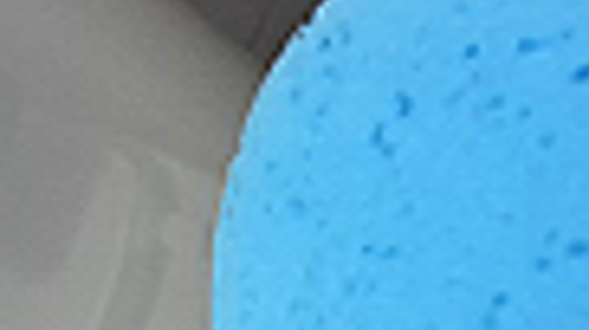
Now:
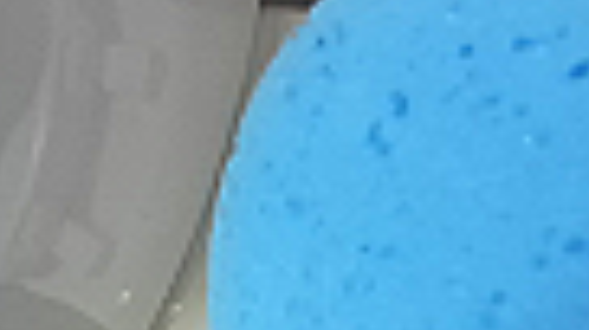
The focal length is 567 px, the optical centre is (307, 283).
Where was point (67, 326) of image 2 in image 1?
out of view
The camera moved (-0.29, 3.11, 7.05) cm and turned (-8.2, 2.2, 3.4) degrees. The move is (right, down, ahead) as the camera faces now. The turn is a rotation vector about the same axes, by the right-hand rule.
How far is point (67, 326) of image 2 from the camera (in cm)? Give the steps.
In image 1: out of view, so can't triangulate
Estimated depth: about 26.5 cm
